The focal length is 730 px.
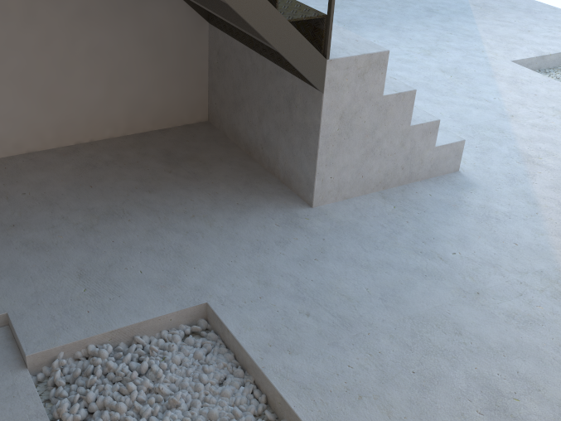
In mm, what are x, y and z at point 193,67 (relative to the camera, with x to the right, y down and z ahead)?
(-492, -805, 4152)

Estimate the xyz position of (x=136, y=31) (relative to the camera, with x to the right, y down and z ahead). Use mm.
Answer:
(-761, -945, 3877)

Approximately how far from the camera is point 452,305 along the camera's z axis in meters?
2.92

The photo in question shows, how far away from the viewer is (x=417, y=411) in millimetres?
2403

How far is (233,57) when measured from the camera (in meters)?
3.91

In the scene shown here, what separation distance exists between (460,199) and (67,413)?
2207mm

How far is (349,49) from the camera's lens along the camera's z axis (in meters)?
3.31

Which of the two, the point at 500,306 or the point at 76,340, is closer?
the point at 76,340

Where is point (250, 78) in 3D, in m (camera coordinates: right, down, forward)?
(-0.15, -0.68, 3.79)

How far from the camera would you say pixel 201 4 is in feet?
11.5

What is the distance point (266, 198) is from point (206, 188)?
306 millimetres

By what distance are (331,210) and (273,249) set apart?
461 mm

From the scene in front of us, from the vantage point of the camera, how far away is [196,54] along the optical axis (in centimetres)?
412

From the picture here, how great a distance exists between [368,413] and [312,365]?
28 centimetres

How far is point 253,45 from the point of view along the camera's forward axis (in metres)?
3.67

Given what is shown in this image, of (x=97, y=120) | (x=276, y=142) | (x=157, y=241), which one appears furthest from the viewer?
(x=97, y=120)

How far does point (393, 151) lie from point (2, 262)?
1.89 m

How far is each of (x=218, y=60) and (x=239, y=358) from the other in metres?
1.97

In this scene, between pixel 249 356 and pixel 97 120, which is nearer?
pixel 249 356

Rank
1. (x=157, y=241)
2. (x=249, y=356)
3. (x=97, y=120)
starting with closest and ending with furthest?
1. (x=249, y=356)
2. (x=157, y=241)
3. (x=97, y=120)

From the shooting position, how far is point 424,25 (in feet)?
20.9

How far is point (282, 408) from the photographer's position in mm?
2436
